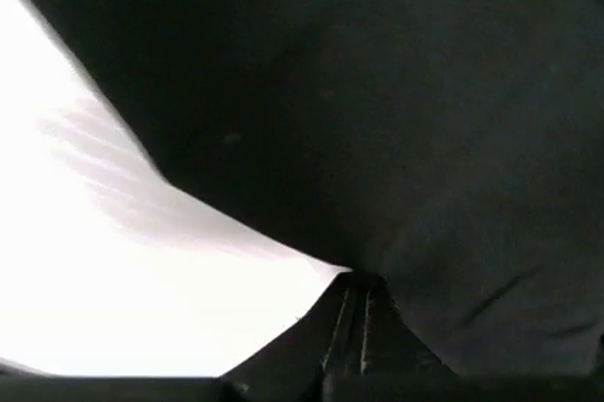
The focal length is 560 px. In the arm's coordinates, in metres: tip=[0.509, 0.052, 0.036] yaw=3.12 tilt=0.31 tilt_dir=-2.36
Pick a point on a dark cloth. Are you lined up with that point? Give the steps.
Dark cloth: pixel (546, 106)
Going straight down, the gripper lands at: (353, 259)
Gap right in the image ≈ 0.052 m
Gap up in the image ≈ 0.041 m
Image right, in the arm's axes = (cos(yaw), sin(yaw)) = (cos(3.12), sin(3.12)) = (-1.000, 0.022)
Image up, in the arm's axes = (-sin(yaw), cos(yaw)) = (-0.022, -1.000)
Move = gap right × image right + gap up × image up = 0.052 × (-1.000, 0.022) + 0.041 × (-0.022, -1.000) = (-0.053, -0.040) m
Goal = tip + move = (0.509, 0.052) + (-0.053, -0.040) = (0.456, 0.012) m
Length of the move = √((-0.053)² + (-0.040)²) = 0.066 m
Lined up (within 0.02 m)? 0.066 ≥ 0.02, so no
